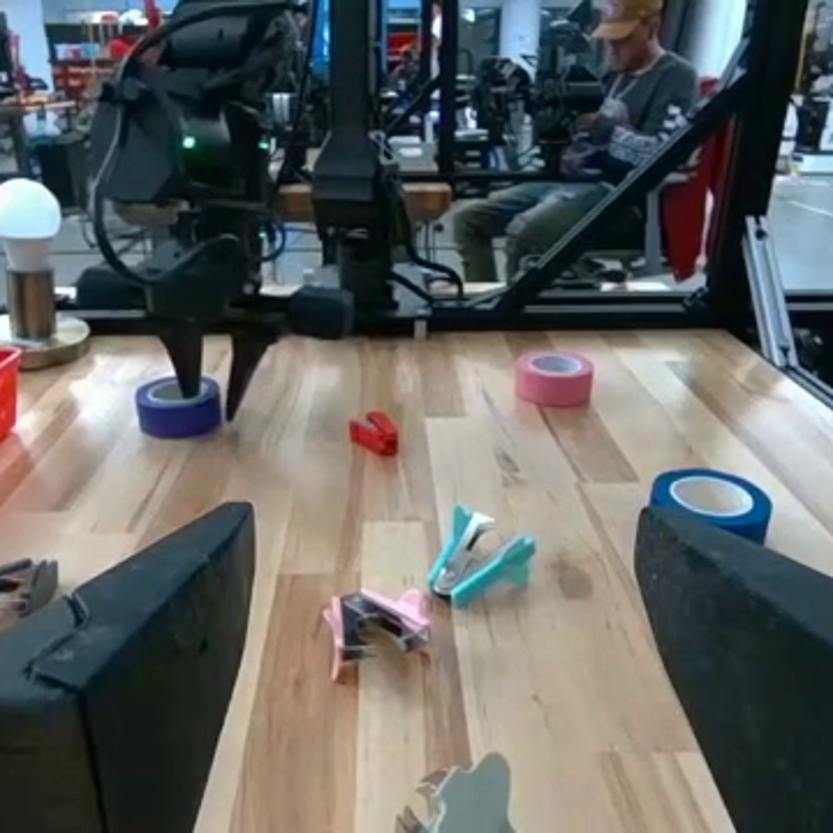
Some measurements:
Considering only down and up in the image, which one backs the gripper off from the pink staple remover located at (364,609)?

up

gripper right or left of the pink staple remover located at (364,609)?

right

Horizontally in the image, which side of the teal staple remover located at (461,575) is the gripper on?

left

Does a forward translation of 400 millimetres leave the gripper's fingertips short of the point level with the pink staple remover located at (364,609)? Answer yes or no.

no

